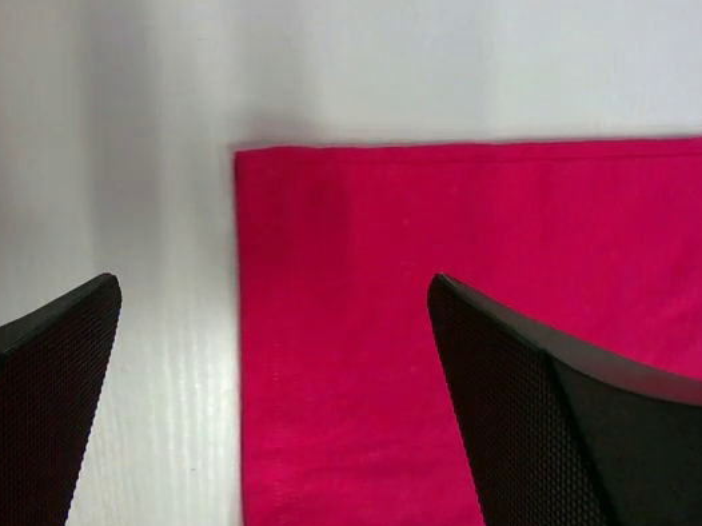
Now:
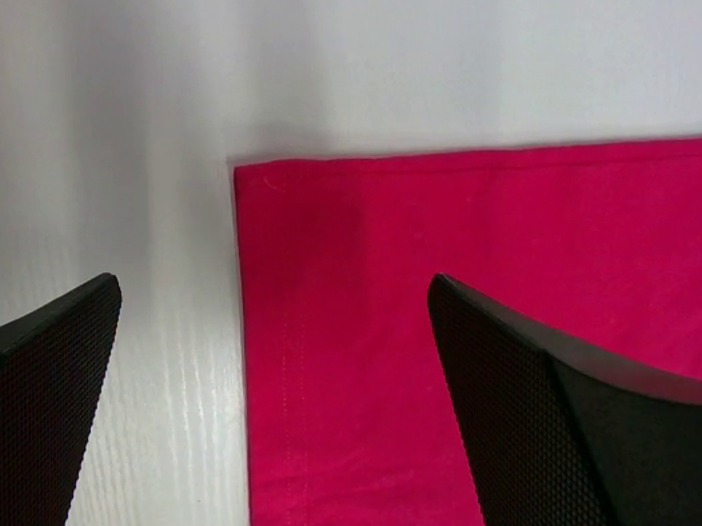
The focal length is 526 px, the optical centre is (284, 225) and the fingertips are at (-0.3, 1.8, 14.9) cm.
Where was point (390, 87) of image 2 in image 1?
[381, 82]
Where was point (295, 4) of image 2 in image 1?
[291, 2]
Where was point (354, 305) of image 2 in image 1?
[345, 287]
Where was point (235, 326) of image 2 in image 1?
[232, 304]
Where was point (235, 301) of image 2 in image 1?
[232, 280]
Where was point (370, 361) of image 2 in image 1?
[359, 341]
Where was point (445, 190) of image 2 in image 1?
[432, 180]
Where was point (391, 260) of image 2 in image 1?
[381, 246]
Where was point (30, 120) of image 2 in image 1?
[40, 110]
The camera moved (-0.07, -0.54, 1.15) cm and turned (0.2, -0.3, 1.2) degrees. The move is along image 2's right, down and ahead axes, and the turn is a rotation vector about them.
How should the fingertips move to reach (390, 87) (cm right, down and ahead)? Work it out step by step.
In image 1: (381, 82)
Lens distortion: small
Corrected for the turn = (381, 82) rotated by (-0.2, 0.3, -1.2) degrees = (381, 82)
Disparity in x = 381 − 390 = -9 px, too small to triangulate
Estimated depth ≈ 19.1 cm
Right of the camera = (x − centre x) × depth ÷ focal length = (390 − 284) × 19.1 ÷ 526 = 3.8 cm
Down from the camera = (y − centre y) × depth ÷ focal length = (87 − 225) × 19.1 ÷ 526 = -5.0 cm
Offset = (right, down, depth) − fingertips = (3.8, -5.0, 19.1) − (-0.3, 1.8, 14.9) = (4.1, -6.8, 4.2) cm
Between the fingers? no
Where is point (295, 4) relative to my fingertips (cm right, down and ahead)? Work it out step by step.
In image 1: (291, 2)
Lens distortion: small
Corrected for the turn = (291, 2) rotated by (-0.2, 0.3, -1.2) degrees = (289, 4)
Disparity in x = 289 − 295 = -6 px, too small to triangulate
Estimated depth ≈ 18.0 cm
Right of the camera = (x − centre x) × depth ÷ focal length = (295 − 284) × 18.0 ÷ 526 = 0.4 cm
Down from the camera = (y − centre y) × depth ÷ focal length = (4 − 225) × 18.0 ÷ 526 = -7.6 cm
Offset = (right, down, depth) − fingertips = (0.4, -7.6, 18.0) − (-0.3, 1.8, 14.9) = (0.7, -9.4, 3.1) cm
Between the fingers? no
